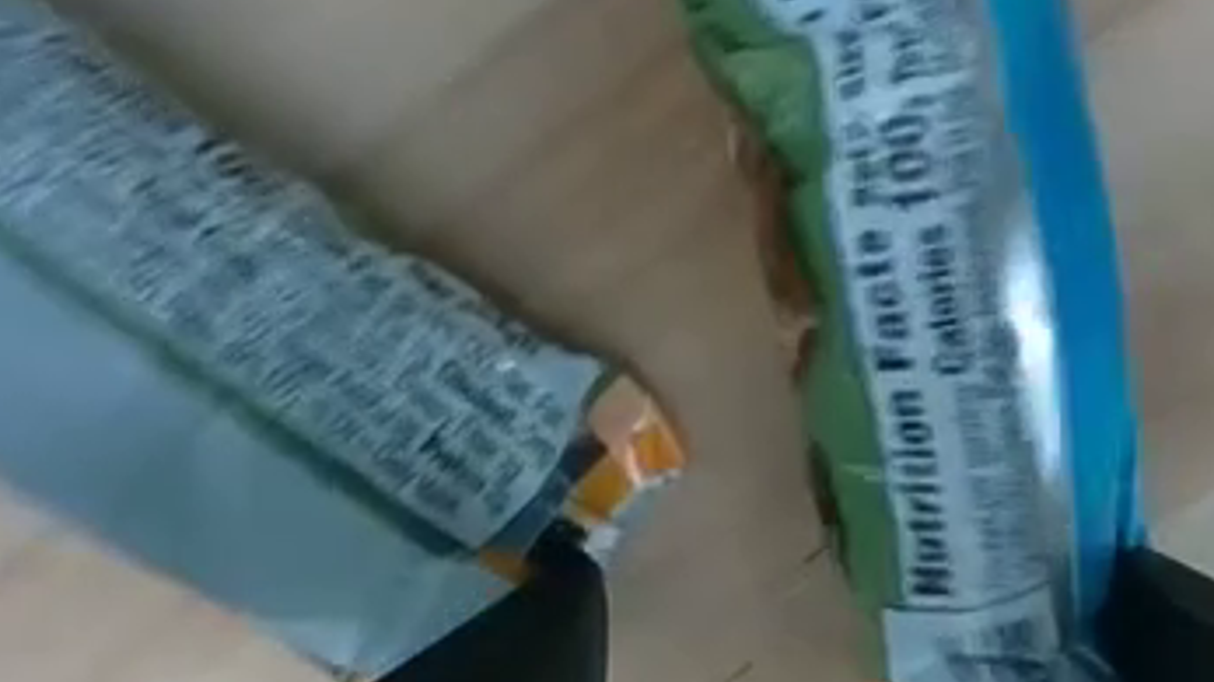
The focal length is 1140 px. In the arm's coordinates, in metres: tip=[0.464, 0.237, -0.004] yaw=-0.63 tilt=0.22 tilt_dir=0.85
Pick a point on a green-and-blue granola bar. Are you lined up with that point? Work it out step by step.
Green-and-blue granola bar: at (935, 323)
Where the gripper would land: (883, 607)
Offset right in the picture ≈ 0.000 m
Offset up in the picture ≈ 0.029 m
Picture right, in the arm's axes = (cos(yaw), sin(yaw)) = (cos(-0.63), sin(-0.63)) = (0.808, -0.589)
Picture up, in the arm's axes = (-sin(yaw), cos(yaw)) = (0.589, 0.808)
Move = offset right × picture right + offset up × picture up = 0.000 × (0.808, -0.589) + 0.029 × (0.589, 0.808) = (0.017, 0.023) m
Goal = tip + move = (0.464, 0.237) + (0.017, 0.023) = (0.481, 0.260) m
Length of the move = √(0.017² + 0.023²) = 0.029 m
Lined up (within 0.02 m)? 0.029 ≥ 0.02, so no
